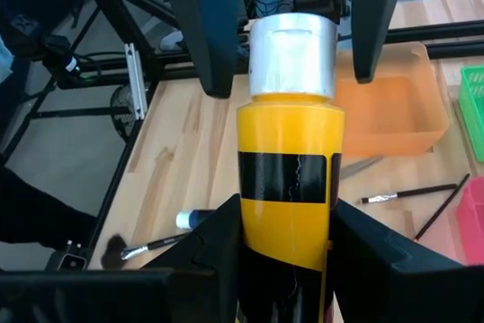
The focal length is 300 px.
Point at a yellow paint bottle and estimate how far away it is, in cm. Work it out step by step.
Location: (287, 179)
Opposite edges: (239, 168), (338, 168)
Size in pixels = 338 - 239 = 99 px
Actual size ≈ 2.8 cm
Depth = focal length · actual size / size in pixels = 300 · 2.8 / 99 = 8.5 cm
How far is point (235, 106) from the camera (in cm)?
58.6
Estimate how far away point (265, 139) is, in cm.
7.9
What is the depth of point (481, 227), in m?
0.383
